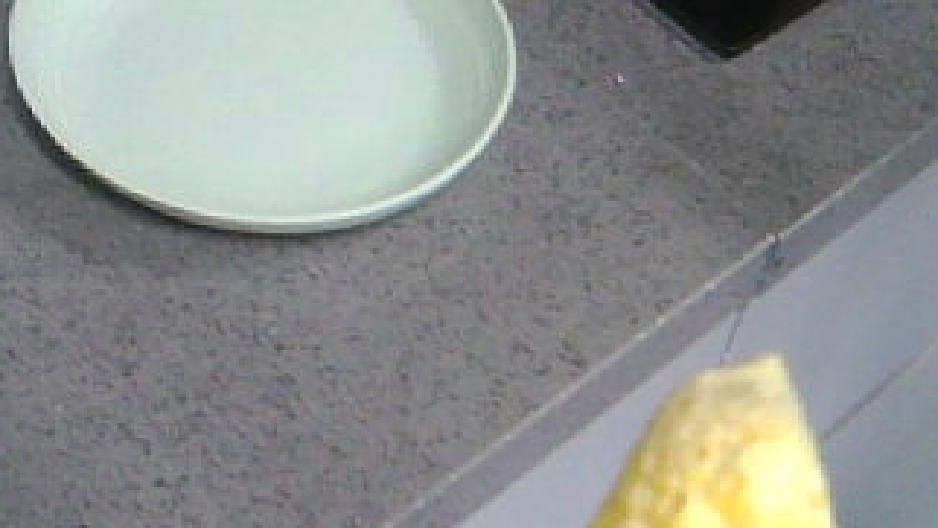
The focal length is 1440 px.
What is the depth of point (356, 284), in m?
0.562
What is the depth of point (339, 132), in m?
0.598
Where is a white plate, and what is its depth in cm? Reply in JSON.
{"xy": [260, 53], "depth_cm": 61.5}
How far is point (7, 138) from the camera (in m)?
0.570
